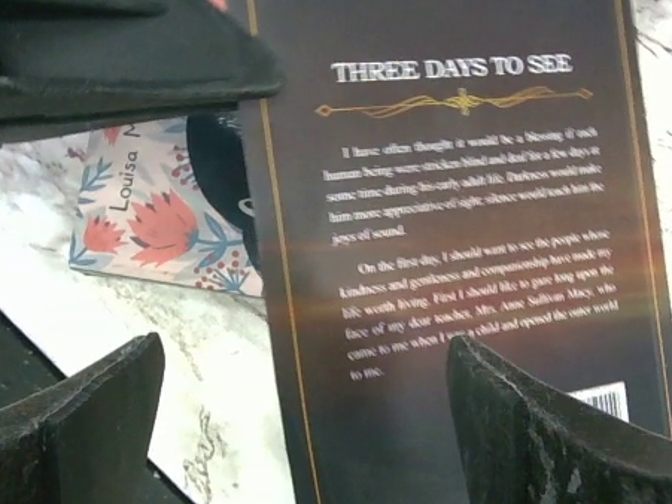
**Operator check: the dark brown book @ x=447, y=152 left or right of TCP? Return JSON.**
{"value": "right"}

**Distance of the dark brown book from the lens, in cm? Return JSON.**
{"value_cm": 18.1}

